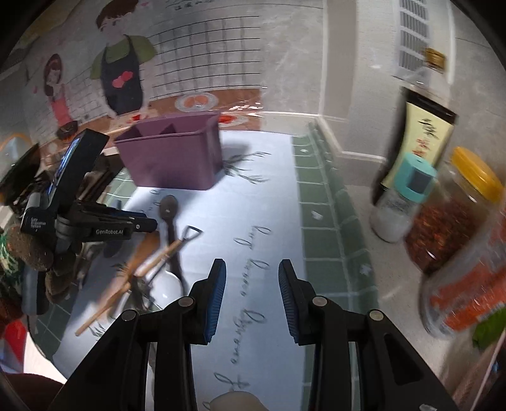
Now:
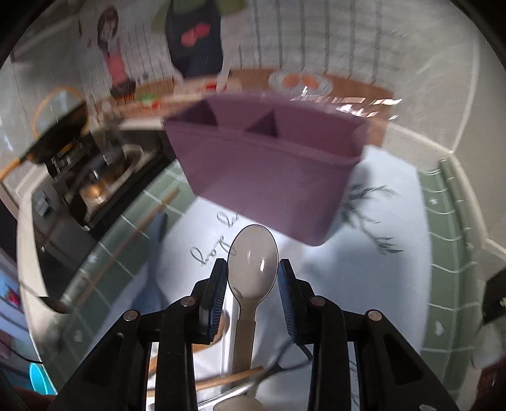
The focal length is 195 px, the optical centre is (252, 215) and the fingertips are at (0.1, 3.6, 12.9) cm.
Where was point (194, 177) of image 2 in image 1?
[136, 175]
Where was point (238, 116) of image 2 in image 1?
[154, 131]
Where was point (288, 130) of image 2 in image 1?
[181, 131]
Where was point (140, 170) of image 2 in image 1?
[96, 183]
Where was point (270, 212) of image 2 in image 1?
[177, 177]
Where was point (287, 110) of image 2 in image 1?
[179, 119]
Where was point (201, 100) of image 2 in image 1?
[131, 126]
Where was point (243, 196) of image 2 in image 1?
[163, 174]
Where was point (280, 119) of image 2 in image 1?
[176, 126]
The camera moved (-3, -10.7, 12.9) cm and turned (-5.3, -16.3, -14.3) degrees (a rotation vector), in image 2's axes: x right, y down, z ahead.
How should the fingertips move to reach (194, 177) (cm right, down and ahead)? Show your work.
Same point in image 1: (136, 175)
Lens distortion: too large to triangulate
Depth by eye: about 21.2 cm
Right of the camera: about -6.5 cm
Down from the camera: about -4.2 cm
From the fingertips = (right, down, depth) - fingertips = (-6.5, -4.2, 21.2) - (0.1, 3.6, 12.9) = (-6.6, -7.8, 8.3) cm
Would the fingertips close on that exact spot? no
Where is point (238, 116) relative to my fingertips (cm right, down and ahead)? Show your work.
Same point in image 1: (154, 131)
Lens distortion: too large to triangulate
Depth by eye: about 20.3 cm
Right of the camera: about -1.5 cm
Down from the camera: about -11.3 cm
From the fingertips = (right, down, depth) - fingertips = (-1.5, -11.3, 20.3) - (0.1, 3.6, 12.9) = (-1.6, -14.9, 7.4) cm
Would the fingertips close on that exact spot? no
